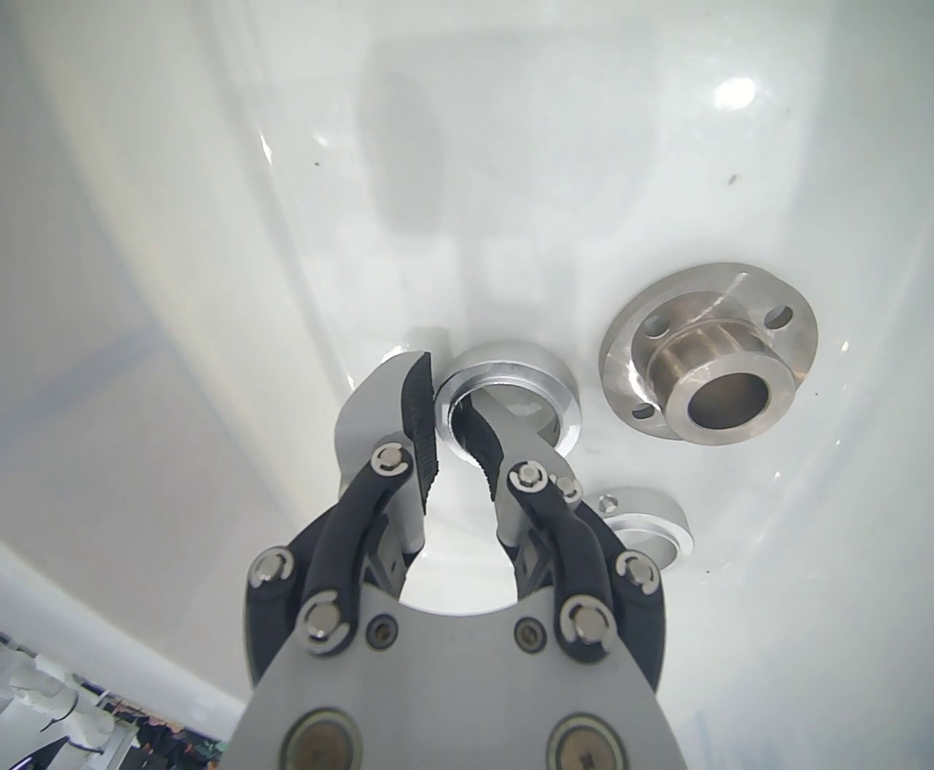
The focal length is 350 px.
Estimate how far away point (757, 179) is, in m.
0.077
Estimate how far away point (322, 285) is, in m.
0.113
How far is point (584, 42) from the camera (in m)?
0.069
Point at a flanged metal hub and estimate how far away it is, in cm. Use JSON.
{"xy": [708, 356], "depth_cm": 8.2}
